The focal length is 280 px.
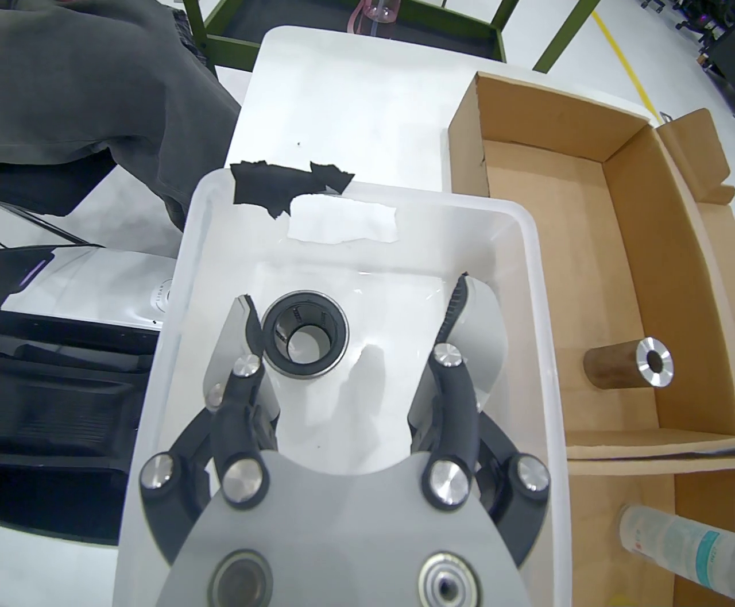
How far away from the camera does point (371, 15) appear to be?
556 millimetres

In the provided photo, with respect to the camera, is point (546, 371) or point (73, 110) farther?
point (73, 110)

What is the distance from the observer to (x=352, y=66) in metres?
0.331

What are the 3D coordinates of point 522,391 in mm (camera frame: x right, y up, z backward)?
(91, -56, -150)

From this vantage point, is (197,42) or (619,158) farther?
(197,42)

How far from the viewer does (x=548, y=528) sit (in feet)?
0.393

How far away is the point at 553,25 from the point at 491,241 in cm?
253.9

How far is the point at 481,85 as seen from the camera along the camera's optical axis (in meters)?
0.255

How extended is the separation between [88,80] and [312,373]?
1.358ft

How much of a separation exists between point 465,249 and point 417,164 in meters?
0.138

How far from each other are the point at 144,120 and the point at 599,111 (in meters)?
0.529

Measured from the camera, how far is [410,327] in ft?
0.786

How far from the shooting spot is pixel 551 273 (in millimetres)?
269

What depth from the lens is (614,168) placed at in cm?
30.8

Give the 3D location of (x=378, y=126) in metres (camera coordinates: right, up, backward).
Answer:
(0.020, 0.187, -0.306)

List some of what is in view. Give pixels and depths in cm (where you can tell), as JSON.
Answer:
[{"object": "black bearing", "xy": [338, 335], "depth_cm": 16.2}, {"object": "clear bin", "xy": [459, 200]}]

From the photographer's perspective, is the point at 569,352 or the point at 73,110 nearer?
the point at 569,352

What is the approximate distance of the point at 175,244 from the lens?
82.2 centimetres
